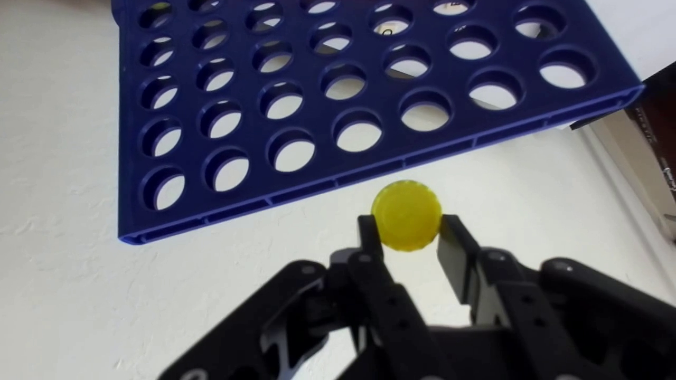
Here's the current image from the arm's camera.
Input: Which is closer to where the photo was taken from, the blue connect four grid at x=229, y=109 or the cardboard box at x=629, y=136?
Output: the blue connect four grid
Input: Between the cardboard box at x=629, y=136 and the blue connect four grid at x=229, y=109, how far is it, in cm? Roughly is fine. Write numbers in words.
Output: one hundred sixty centimetres
